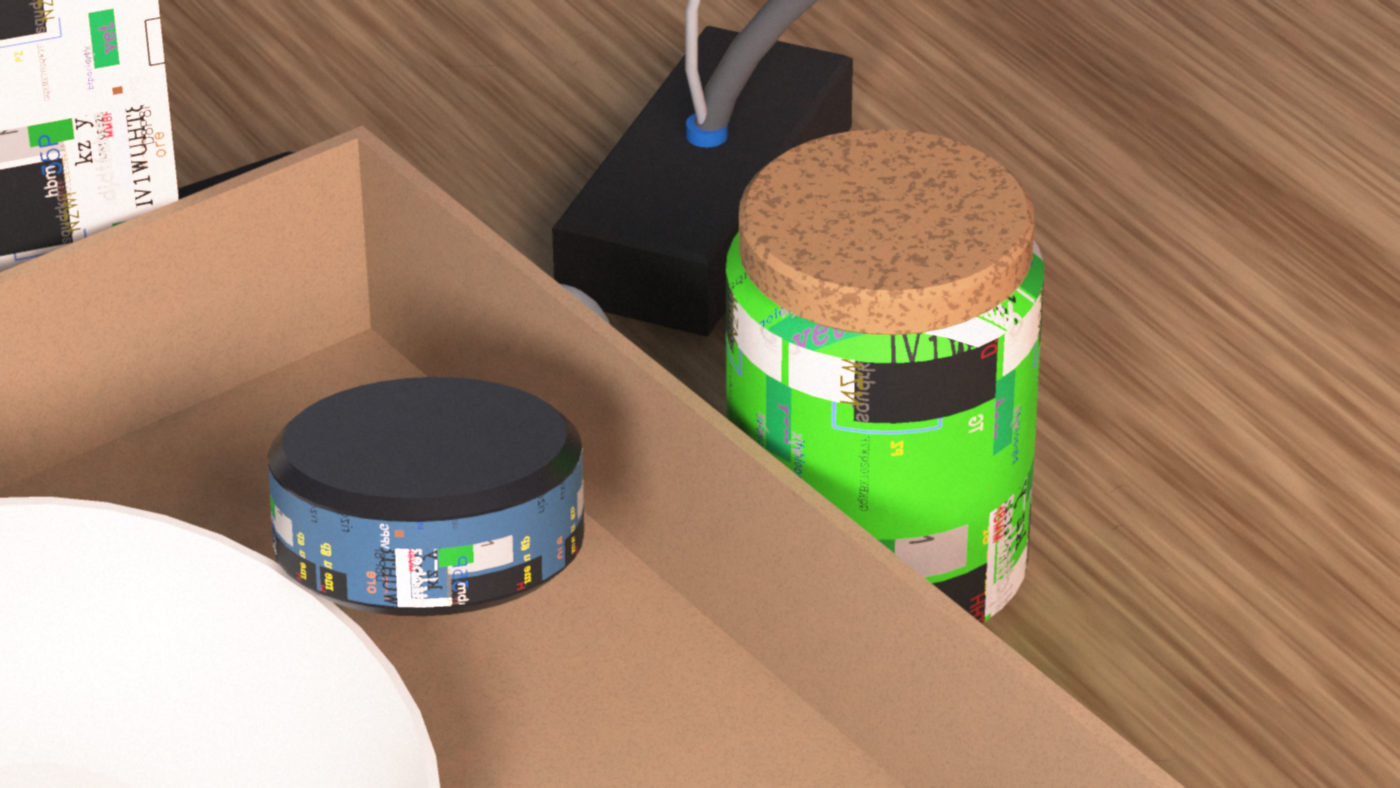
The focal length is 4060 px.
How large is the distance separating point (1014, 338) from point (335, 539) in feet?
0.632

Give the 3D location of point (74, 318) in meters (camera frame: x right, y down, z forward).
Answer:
(-0.185, -0.022, 1.200)

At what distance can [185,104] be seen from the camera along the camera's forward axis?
138.5 centimetres

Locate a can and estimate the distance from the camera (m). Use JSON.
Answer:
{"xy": [426, 496], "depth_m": 1.064}

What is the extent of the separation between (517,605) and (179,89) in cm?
30.4

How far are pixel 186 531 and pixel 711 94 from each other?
0.916ft

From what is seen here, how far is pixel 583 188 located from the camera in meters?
1.291

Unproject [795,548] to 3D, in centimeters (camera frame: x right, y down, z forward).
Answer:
(2.6, 4.2, 110.9)

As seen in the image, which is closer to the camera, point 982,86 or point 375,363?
point 375,363

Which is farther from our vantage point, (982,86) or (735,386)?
(982,86)

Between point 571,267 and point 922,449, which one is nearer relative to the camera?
point 922,449

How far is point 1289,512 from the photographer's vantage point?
120.8 cm

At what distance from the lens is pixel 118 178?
1201 mm

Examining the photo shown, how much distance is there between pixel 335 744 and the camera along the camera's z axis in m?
1.088

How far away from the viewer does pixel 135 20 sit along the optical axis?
1.171 meters

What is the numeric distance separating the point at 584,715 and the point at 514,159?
28.2 centimetres

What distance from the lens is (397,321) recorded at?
1.261m

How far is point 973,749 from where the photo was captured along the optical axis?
107.2cm
